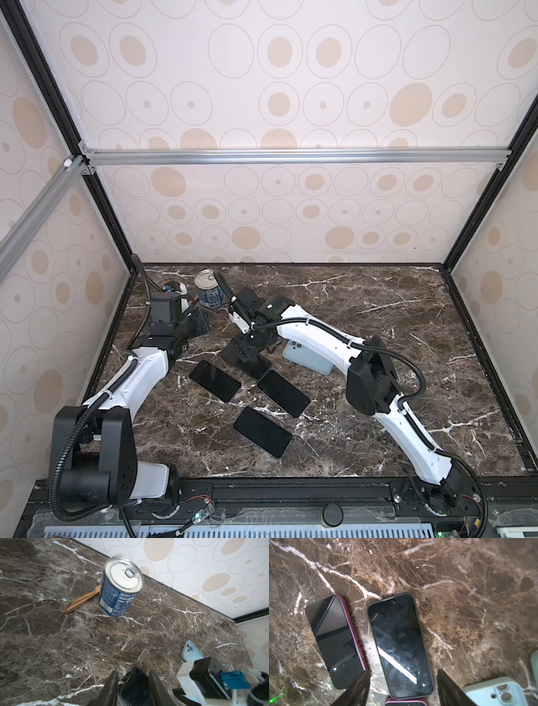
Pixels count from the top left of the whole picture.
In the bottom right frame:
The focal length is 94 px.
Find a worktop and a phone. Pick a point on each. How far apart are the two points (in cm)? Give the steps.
Worktop: at (473, 596), depth ≈ 12.9 cm
Phone: at (397, 639), depth ≈ 14.4 cm
Gap across the image ≈ 12.1 cm
Depth gap = 14.4 - 12.9 = 1.5 cm
Total distance = sqrt(gap across the image^2 + depth gap^2) = sqrt(12.1^2 + 1.5^2) = 12.2 cm
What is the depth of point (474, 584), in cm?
12.7
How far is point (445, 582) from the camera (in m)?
0.13
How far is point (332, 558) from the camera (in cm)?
14.8
